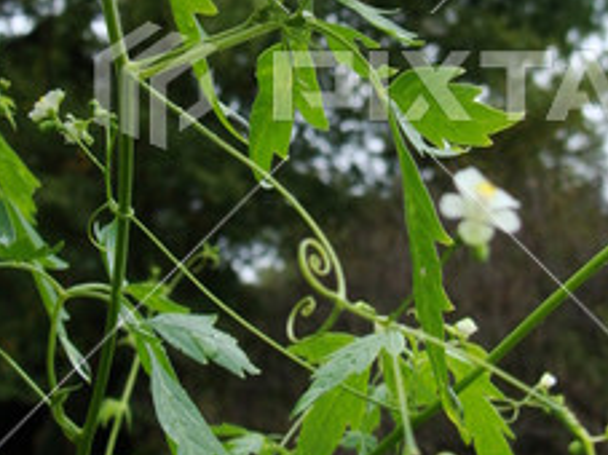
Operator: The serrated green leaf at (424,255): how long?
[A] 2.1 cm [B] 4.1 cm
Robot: B
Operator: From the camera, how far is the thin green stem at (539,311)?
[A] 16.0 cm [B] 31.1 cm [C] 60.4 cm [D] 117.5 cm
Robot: B
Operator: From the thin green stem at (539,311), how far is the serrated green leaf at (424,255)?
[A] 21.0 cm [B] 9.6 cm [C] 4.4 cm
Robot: C
